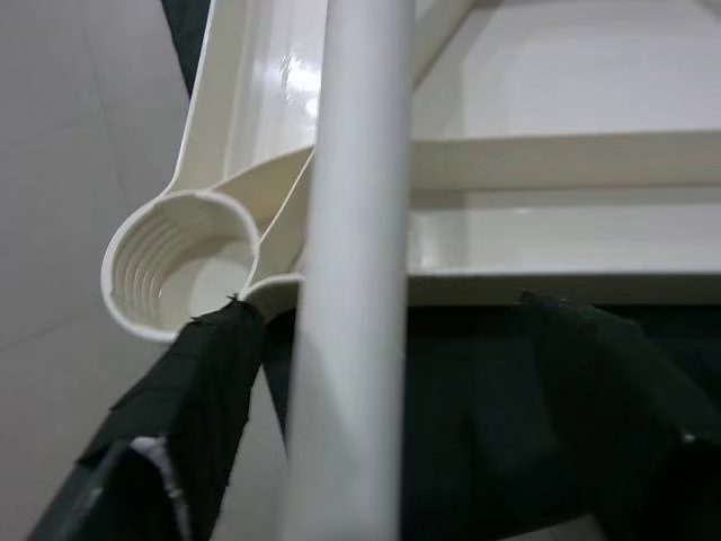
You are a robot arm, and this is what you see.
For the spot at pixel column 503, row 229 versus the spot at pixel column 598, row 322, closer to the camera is the spot at pixel column 598, row 322.
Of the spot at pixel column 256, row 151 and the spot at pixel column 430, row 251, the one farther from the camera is the spot at pixel column 256, row 151.
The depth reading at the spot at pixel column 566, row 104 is 218 mm.
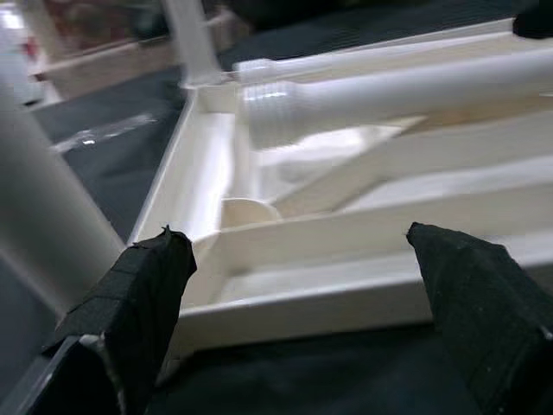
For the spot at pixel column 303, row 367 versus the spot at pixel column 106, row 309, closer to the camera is the spot at pixel column 106, row 309.
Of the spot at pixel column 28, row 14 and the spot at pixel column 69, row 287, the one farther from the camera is the spot at pixel column 28, row 14.
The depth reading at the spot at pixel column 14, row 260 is 109 mm.
